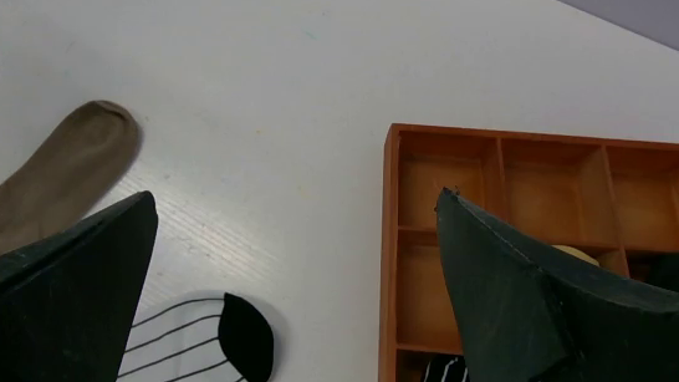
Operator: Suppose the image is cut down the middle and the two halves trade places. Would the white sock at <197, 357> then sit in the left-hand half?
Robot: No
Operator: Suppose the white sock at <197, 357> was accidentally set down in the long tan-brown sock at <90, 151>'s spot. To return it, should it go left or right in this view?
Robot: Right
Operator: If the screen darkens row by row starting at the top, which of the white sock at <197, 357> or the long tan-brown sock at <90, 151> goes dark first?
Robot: The long tan-brown sock
